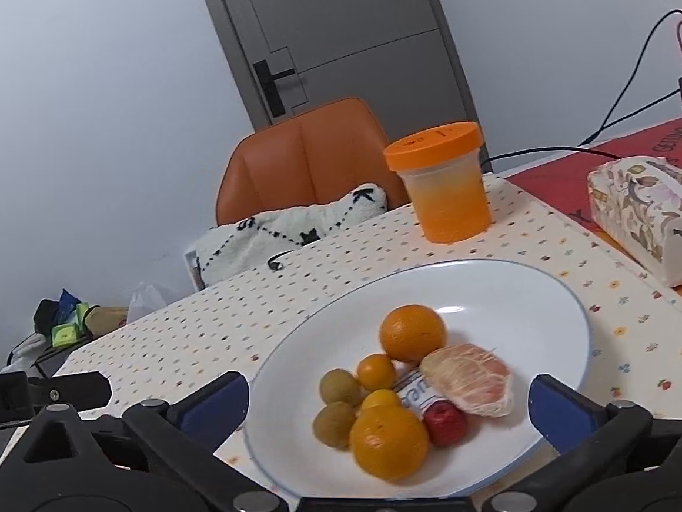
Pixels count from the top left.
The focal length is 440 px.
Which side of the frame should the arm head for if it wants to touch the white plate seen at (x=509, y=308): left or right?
right
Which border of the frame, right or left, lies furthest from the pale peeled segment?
left
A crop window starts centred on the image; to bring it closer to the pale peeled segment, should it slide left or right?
right
